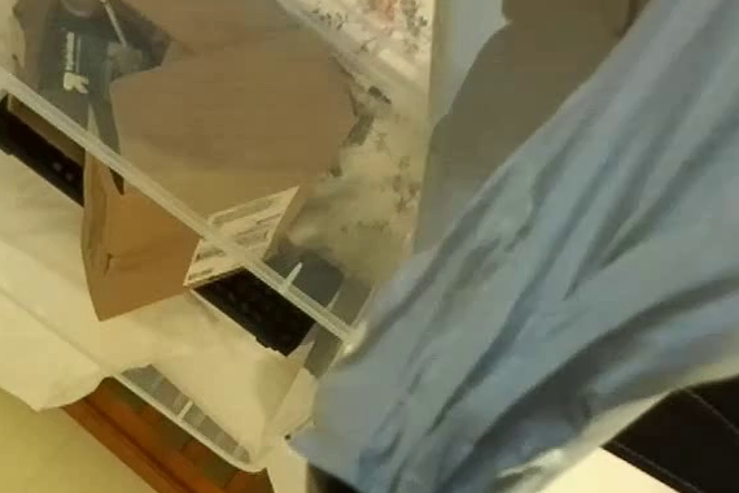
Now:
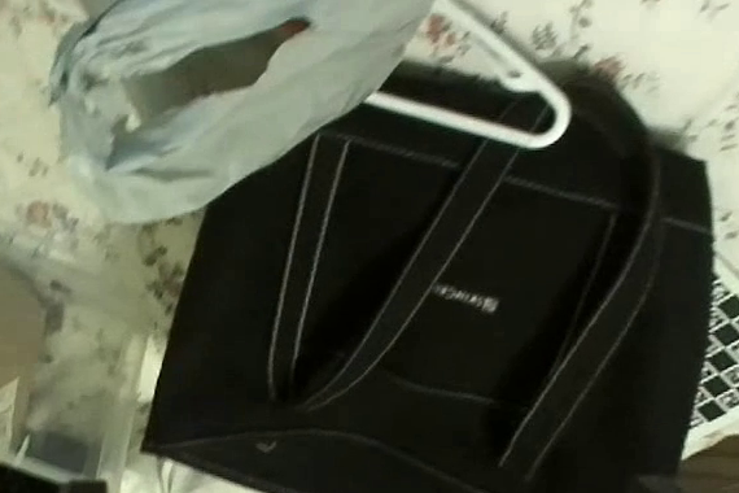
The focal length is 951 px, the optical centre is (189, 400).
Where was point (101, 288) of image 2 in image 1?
[423, 109]
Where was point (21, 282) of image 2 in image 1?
[338, 77]
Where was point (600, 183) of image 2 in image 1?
out of view
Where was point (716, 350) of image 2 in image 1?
out of view
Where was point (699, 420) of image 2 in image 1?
out of view
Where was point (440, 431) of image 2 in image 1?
out of view
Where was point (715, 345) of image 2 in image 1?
out of view
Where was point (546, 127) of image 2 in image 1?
out of view
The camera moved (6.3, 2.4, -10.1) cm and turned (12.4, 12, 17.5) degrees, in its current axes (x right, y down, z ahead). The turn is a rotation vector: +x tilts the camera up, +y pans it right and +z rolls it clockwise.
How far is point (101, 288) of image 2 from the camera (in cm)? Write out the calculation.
Same point in image 1: (423, 109)
Lens distortion: small
Corrected for the turn = (423, 109) rotated by (-12.4, -12, -17.5) degrees = (155, 301)
Shift in x = 155 - 101 = 54 px
Pixels from centre = 155 - 189 = -34 px
Depth = (focal length · move right - pixels from centre · move ahead) / shift = (951 · 6.3 - (-34) · (-10.1)) / 54 = (5991.3 - 343.4) / 54 = 5647.9 / 54 = 104.6 cm
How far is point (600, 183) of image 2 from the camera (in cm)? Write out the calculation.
Same point in image 1: out of view, so can't triangulate
Estimated depth ≈ 71.9 cm
